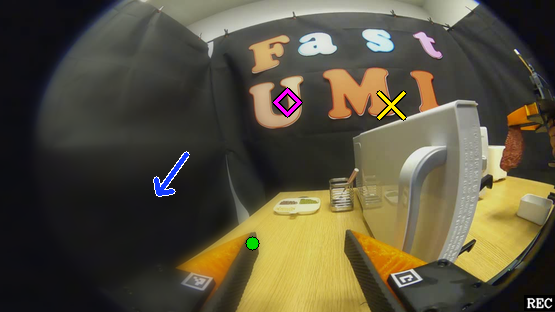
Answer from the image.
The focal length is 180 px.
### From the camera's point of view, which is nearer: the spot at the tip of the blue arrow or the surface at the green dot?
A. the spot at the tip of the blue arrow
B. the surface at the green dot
B

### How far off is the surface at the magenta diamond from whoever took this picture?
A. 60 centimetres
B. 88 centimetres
B

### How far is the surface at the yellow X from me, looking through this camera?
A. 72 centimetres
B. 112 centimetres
A

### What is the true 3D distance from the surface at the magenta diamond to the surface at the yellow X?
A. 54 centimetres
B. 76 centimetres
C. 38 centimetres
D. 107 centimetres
A

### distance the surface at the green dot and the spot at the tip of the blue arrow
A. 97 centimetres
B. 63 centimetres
B

